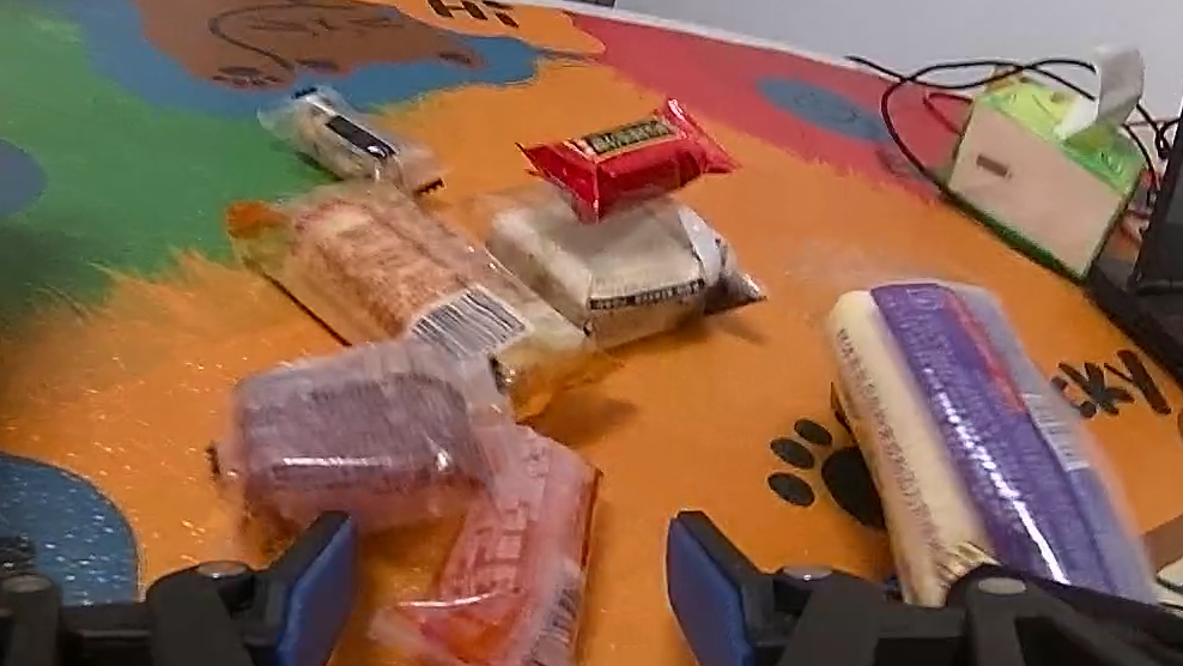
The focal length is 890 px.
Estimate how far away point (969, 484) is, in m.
0.156
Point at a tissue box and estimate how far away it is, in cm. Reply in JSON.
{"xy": [1047, 174], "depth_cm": 39.0}
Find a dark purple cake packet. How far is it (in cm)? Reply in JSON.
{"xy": [352, 437], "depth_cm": 16.4}
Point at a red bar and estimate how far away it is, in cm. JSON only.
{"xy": [628, 156], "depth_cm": 24.4}
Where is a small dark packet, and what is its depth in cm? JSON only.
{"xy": [340, 134], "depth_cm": 28.6}
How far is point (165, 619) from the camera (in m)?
0.088
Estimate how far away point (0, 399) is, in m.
0.181
